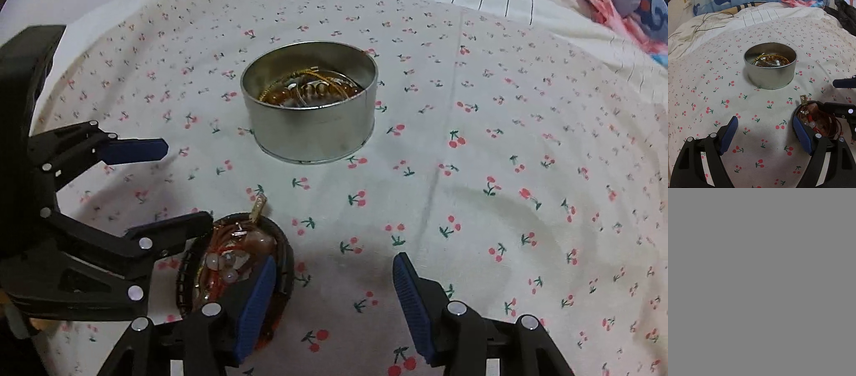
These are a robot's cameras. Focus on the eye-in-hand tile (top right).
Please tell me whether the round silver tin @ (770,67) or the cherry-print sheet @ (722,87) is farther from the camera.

the cherry-print sheet

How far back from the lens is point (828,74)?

approximately 0.153 m

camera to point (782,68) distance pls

approximately 0.125 m

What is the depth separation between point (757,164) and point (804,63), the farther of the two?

approximately 0.084 m

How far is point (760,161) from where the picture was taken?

approximately 0.098 m

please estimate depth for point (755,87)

approximately 0.162 m

